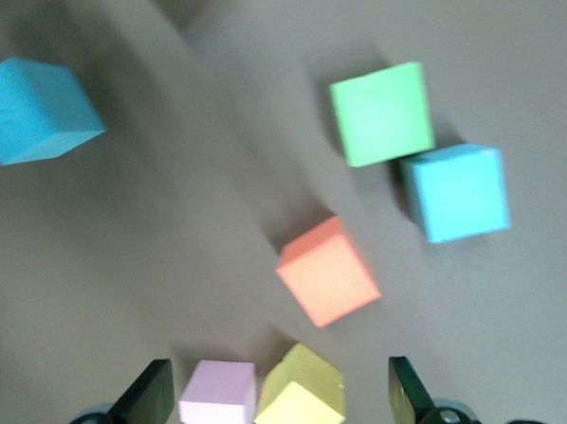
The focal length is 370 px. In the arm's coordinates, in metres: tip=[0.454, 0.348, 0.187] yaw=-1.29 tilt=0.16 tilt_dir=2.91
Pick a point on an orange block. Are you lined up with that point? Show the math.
Orange block: pixel (323, 270)
Spot straight below the gripper: (303, 261)
Offset right in the image ≈ 0.017 m
Offset up in the image ≈ -0.007 m
Image right, in the arm's axes = (cos(yaw), sin(yaw)) = (cos(-1.29), sin(-1.29)) = (0.277, -0.961)
Image up, in the arm's axes = (-sin(yaw), cos(yaw)) = (0.961, 0.277)
Move = offset right · image right + offset up · image up = 0.017 · (0.277, -0.961) + (-0.007) · (0.961, 0.277) = (-0.002, -0.018) m
New position = tip + move = (0.454, 0.348) + (-0.002, -0.018) = (0.452, 0.330) m
Length of the move = √((-0.002)² + (-0.018)²) = 0.018 m
Lined up (within 0.02 m)? 0.018 < 0.02, so yes
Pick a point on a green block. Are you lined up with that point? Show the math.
Green block: pixel (382, 113)
Spot straight below the gripper: (303, 261)
Offset right in the image ≈ 0.058 m
Offset up in the image ≈ 0.112 m
Image right, in the arm's axes = (cos(yaw), sin(yaw)) = (cos(-1.29), sin(-1.29)) = (0.277, -0.961)
Image up, in the arm's axes = (-sin(yaw), cos(yaw)) = (0.961, 0.277)
Move = offset right · image right + offset up · image up = 0.058 · (0.277, -0.961) + 0.112 · (0.961, 0.277) = (0.124, -0.025) m
New position = tip + move = (0.454, 0.348) + (0.124, -0.025) = (0.578, 0.323) m
Length of the move = √(0.124² + (-0.025)²) = 0.126 m
Lined up (within 0.02 m)? 0.126 ≥ 0.02, so no
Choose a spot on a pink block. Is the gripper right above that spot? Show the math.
Pink block: pixel (218, 401)
Spot straight below the gripper: (303, 261)
Offset right in the image ≈ -0.078 m
Offset up in the image ≈ -0.135 m
Image right, in the arm's axes = (cos(yaw), sin(yaw)) = (cos(-1.29), sin(-1.29)) = (0.277, -0.961)
Image up, in the arm's axes = (-sin(yaw), cos(yaw)) = (0.961, 0.277)
Move = offset right · image right + offset up · image up = -0.078 · (0.277, -0.961) + (-0.135) · (0.961, 0.277) = (-0.151, 0.038) m
New position = tip + move = (0.454, 0.348) + (-0.151, 0.038) = (0.303, 0.386) m
Length of the move = √((-0.151)² + 0.038²) = 0.156 m
Lined up (within 0.02 m)? 0.156 ≥ 0.02, so no
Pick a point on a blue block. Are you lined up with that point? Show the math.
Blue block: pixel (49, 117)
Spot straight below the gripper: (303, 261)
Offset right in the image ≈ -0.188 m
Offset up in the image ≈ 0.114 m
Image right, in the arm's axes = (cos(yaw), sin(yaw)) = (cos(-1.29), sin(-1.29)) = (0.277, -0.961)
Image up, in the arm's axes = (-sin(yaw), cos(yaw)) = (0.961, 0.277)
Move = offset right · image right + offset up · image up = -0.188 · (0.277, -0.961) + 0.114 · (0.961, 0.277) = (0.057, 0.212) m
New position = tip + move = (0.454, 0.348) + (0.057, 0.212) = (0.511, 0.560) m
Length of the move = √(0.057² + 0.212²) = 0.220 m
Lined up (within 0.02 m)? 0.220 ≥ 0.02, so no
